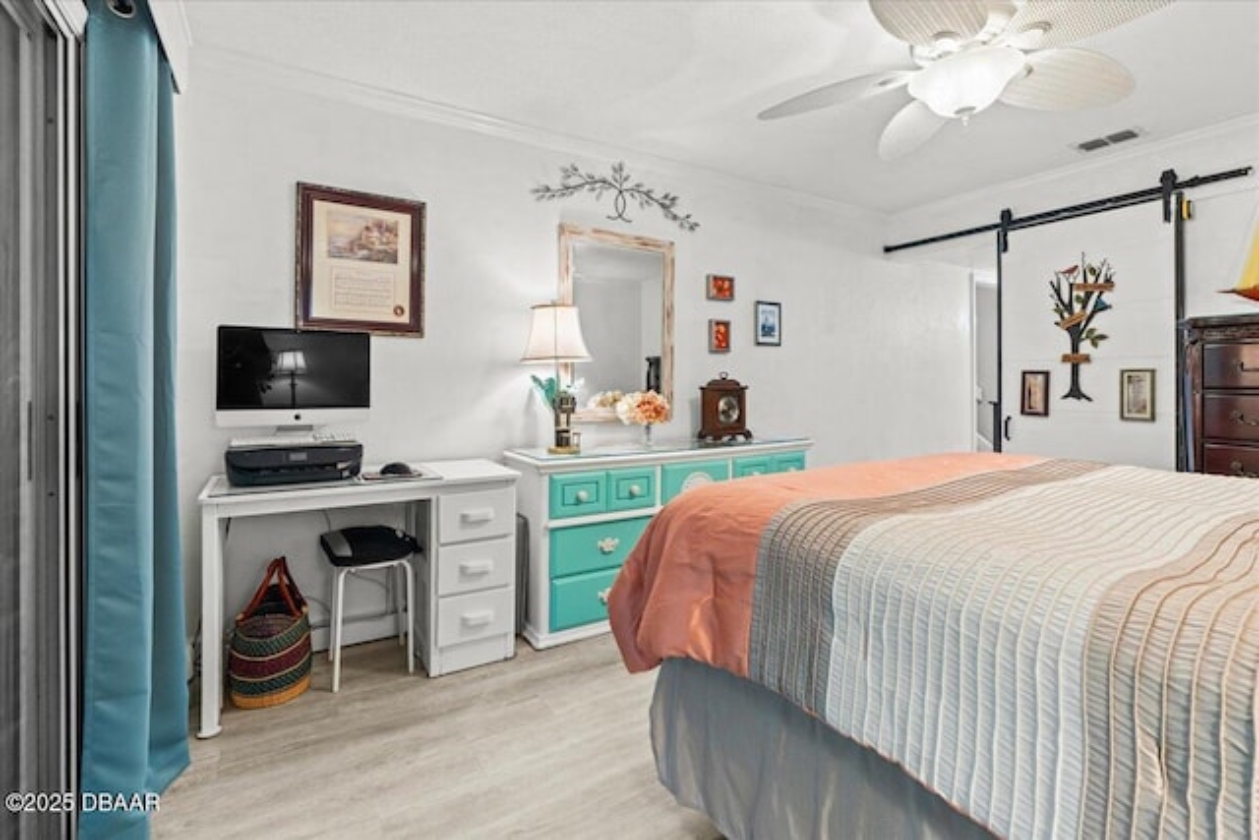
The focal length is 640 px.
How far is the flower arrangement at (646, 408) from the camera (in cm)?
331.6
